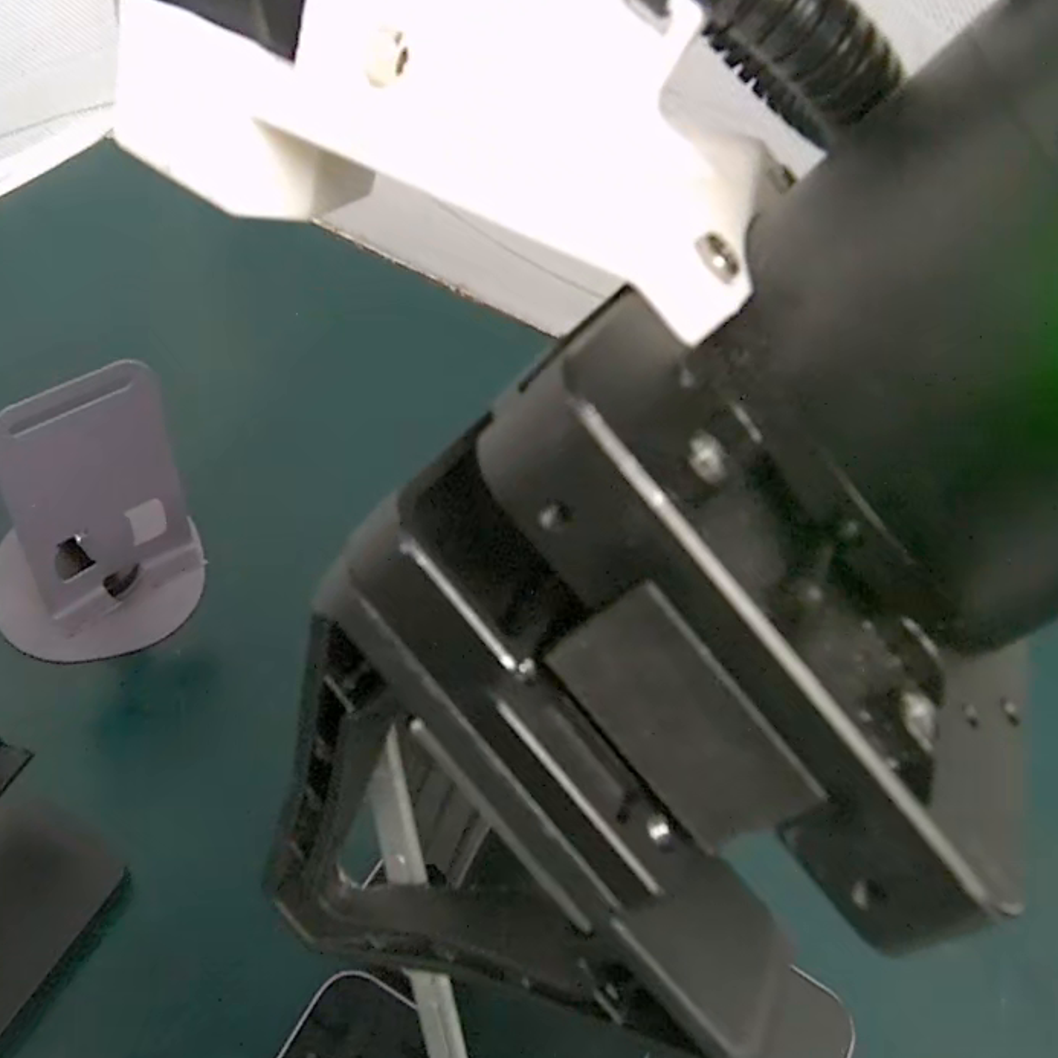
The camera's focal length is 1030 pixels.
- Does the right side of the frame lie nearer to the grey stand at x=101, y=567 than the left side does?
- no
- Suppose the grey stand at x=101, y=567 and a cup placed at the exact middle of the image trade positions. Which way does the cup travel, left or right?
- left
